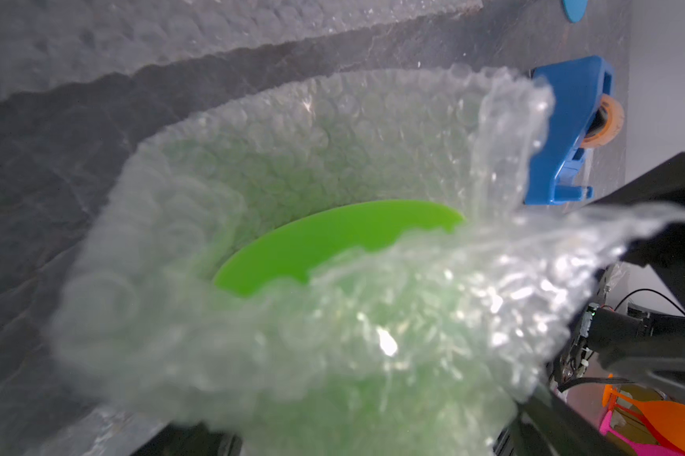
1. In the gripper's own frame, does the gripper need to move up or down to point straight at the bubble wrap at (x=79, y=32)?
up
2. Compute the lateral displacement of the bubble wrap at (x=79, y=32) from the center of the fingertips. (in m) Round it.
left 0.08 metres
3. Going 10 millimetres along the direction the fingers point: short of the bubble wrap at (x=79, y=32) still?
yes
